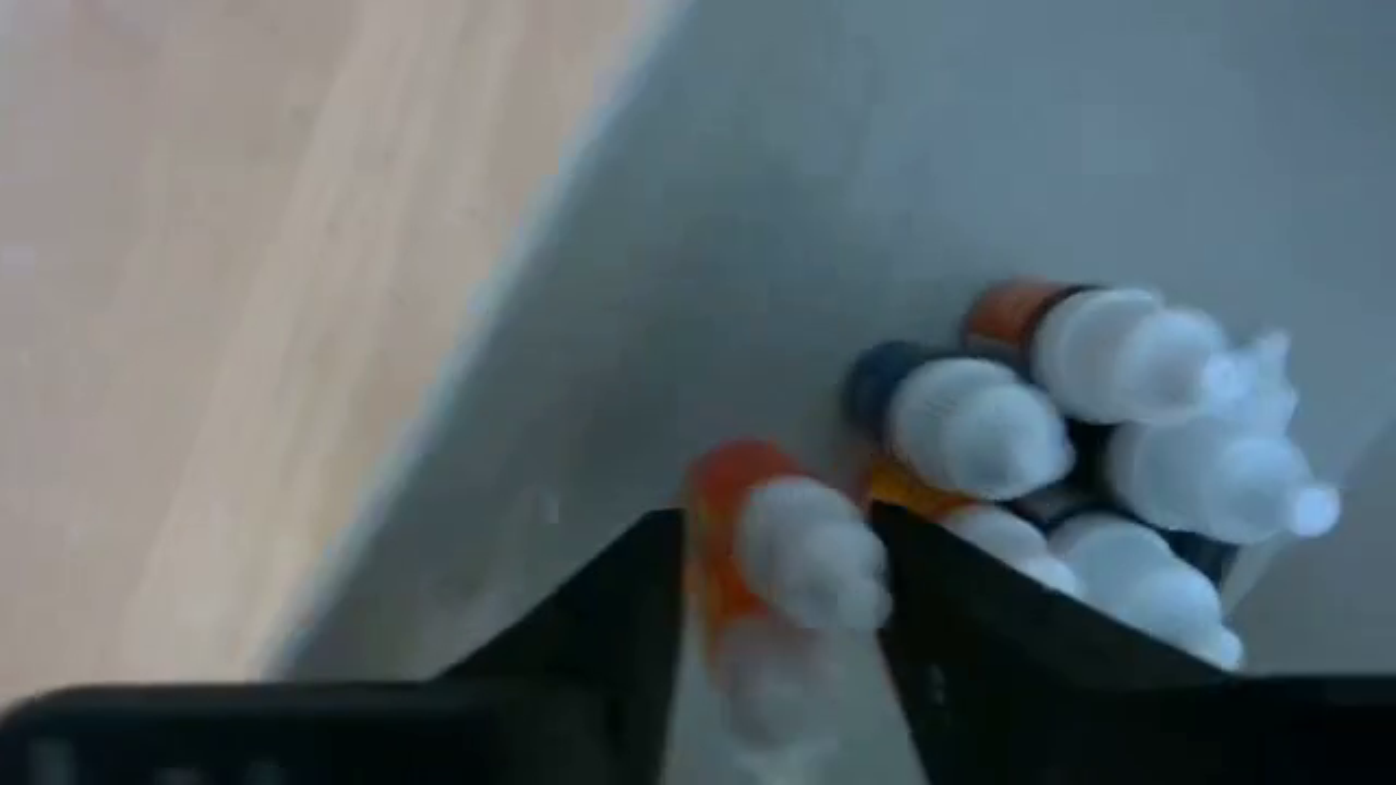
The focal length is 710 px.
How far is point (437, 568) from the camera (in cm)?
12.8
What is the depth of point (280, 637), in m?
0.129
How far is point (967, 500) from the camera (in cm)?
10.6
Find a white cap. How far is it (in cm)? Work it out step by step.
Pixel: (976, 428)
Endpoints: (892, 407), (1072, 449)
Apparent size = √((1072 − 892)² + (449 − 407)²) = 185 px
Actual size ≈ 2.5 cm
Distance from the camera = focal length × actual size / apparent size = 710 × 2.5 / 185 = 9.6 cm
